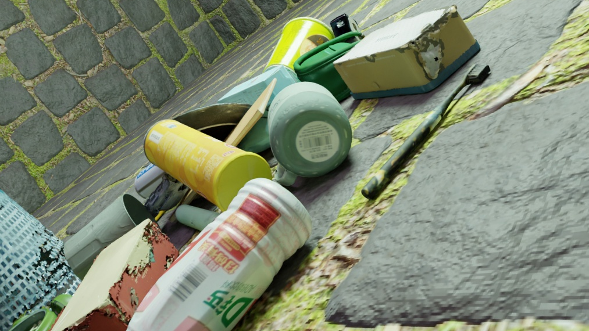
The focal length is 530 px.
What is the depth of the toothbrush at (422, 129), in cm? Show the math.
Edges: (486, 65), (364, 197)
Real size across the line of sight ≈ 15.5 cm
Size in the image = sqrt((486 - 364)^2 + (197 - 65)^2) = 180 px
Depth = focal length * real size / size in the image = 530 * 15.5 / 180 = 45.6 cm
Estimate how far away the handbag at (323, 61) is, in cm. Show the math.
Edges: (298, 78), (363, 36)
Real size across the line of sight ≈ 11.3 cm
Size in the image = sqrt((363 - 298)^2 + (78 - 36)^2) = 77 px
Depth = focal length * real size / size in the image = 530 * 11.3 / 77 = 77.8 cm
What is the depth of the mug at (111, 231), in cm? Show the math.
Edges: (68, 264), (142, 203)
Real size across the line of sight ≈ 12.8 cm
Size in the image = sqrt((142 - 68)^2 + (264 - 203)^2) = 96 px
Depth = focal length * real size / size in the image = 530 * 12.8 / 96 = 70.7 cm
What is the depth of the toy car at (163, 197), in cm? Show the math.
Edges: (177, 180), (152, 216)
Real size across the line of sight ≈ 6.2 cm
Size in the image = sqrt((177 - 152)^2 + (216 - 180)^2) = 44 px
Depth = focal length * real size / size in the image = 530 * 6.2 / 44 = 74.7 cm
